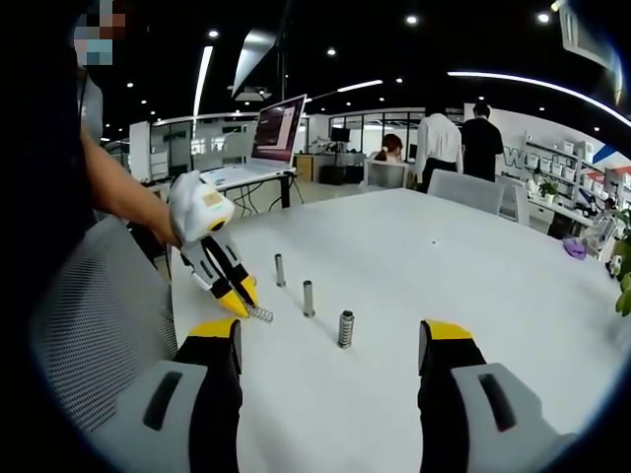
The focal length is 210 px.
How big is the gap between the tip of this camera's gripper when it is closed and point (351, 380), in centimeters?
12.2

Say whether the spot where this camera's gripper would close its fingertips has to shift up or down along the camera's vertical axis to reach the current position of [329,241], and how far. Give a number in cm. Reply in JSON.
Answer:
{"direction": "up", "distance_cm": 3.7}

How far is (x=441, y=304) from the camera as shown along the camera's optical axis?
292mm

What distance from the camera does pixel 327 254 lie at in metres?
0.455

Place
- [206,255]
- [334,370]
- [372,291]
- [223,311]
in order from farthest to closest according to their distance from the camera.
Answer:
[372,291]
[223,311]
[206,255]
[334,370]

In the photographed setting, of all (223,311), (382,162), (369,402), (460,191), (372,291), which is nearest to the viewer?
(369,402)

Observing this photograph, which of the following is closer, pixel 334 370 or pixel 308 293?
pixel 334 370

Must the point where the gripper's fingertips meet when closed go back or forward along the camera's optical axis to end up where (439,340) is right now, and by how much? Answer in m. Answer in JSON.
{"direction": "back", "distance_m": 0.031}

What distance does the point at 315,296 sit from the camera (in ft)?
1.072

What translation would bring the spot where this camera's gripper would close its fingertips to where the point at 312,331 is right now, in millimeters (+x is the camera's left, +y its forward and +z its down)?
(20, 131, 72)

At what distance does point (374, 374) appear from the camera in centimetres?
19.1

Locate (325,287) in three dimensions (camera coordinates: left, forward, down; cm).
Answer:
(-0.3, 34.9, 9.5)

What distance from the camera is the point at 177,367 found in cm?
7.2

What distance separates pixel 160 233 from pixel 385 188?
205.8cm

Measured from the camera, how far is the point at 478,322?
240 millimetres

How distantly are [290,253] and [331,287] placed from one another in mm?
146

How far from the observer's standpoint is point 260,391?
16.7 cm

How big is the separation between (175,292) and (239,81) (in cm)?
77.3

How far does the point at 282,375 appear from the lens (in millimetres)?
190

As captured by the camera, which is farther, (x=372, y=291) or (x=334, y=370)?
(x=372, y=291)

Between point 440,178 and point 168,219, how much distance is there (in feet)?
4.175

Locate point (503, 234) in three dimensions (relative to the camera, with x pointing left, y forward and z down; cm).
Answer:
(-68.1, 57.7, 0.8)

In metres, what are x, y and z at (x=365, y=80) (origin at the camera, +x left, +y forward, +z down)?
(-1.051, 4.240, -3.877)

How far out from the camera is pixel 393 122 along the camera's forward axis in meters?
5.354

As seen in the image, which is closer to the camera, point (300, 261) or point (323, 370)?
point (323, 370)

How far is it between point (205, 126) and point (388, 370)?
20.590 feet

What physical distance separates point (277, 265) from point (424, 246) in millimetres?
369
